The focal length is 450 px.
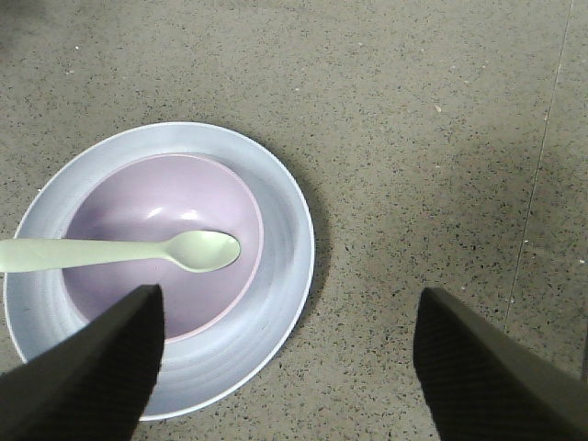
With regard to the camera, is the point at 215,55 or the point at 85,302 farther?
the point at 215,55

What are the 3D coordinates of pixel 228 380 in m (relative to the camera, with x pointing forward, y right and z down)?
(0.295, -0.042, 0.113)

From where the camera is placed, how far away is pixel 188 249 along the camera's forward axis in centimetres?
33.8

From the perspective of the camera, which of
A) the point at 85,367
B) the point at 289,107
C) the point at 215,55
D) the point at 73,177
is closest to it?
the point at 85,367

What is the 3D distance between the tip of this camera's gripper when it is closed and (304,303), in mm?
194

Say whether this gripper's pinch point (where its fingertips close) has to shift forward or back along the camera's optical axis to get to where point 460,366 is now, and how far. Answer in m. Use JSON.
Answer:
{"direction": "back", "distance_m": 0.027}

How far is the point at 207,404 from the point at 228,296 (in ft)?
0.222

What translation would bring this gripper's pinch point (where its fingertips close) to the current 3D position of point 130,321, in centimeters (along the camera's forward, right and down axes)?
(-2.6, -3.4, -0.6)

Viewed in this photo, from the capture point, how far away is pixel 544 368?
0.081 meters

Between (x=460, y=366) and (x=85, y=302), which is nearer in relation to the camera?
(x=460, y=366)

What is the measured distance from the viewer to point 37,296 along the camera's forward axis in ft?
1.062

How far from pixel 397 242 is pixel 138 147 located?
0.750ft

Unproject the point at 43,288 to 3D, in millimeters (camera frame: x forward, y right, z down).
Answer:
(330, -181, 59)

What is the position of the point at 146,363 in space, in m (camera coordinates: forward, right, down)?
(0.104, -0.033, 0.036)

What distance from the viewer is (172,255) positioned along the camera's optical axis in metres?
0.323

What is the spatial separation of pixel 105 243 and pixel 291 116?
0.682 ft

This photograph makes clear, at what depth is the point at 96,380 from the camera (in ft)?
0.262

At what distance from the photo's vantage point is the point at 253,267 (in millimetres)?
294

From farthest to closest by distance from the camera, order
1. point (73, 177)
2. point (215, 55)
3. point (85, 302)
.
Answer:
point (215, 55) → point (73, 177) → point (85, 302)

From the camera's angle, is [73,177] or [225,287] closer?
[225,287]

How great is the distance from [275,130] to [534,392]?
0.359 m

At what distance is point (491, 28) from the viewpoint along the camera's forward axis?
460 millimetres

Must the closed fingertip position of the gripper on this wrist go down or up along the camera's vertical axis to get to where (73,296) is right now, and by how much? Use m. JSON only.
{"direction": "down", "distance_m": 0.026}

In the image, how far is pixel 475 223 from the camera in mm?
364

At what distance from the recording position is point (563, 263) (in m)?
0.347

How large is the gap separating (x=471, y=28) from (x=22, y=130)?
447 millimetres

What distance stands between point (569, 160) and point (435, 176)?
114 millimetres
